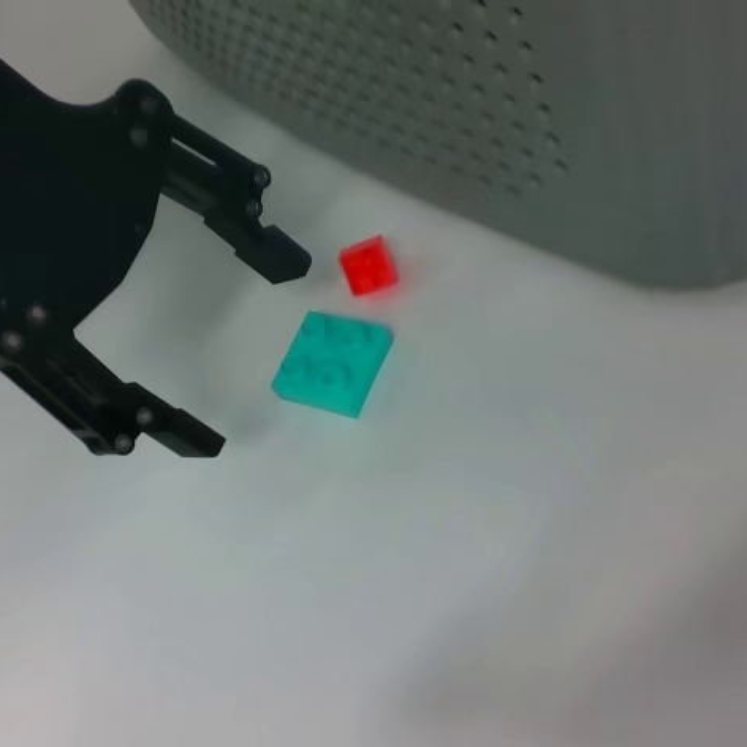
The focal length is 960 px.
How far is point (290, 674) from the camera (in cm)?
28.2
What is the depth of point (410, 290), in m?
0.327
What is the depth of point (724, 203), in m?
0.239
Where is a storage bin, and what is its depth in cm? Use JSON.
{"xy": [504, 111], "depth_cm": 24.7}
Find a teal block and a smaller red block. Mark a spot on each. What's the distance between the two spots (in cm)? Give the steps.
Teal block: pixel (333, 364), depth: about 31.5 cm
Smaller red block: pixel (369, 268), depth: about 32.8 cm
Gap in the image plane: about 3.6 cm
Depth gap = 32.8 - 31.5 = 1.3 cm
Straight-line distance = sqrt(gap in the image plane^2 + depth gap^2) = sqrt(3.6^2 + 1.3^2) = 3.8 cm
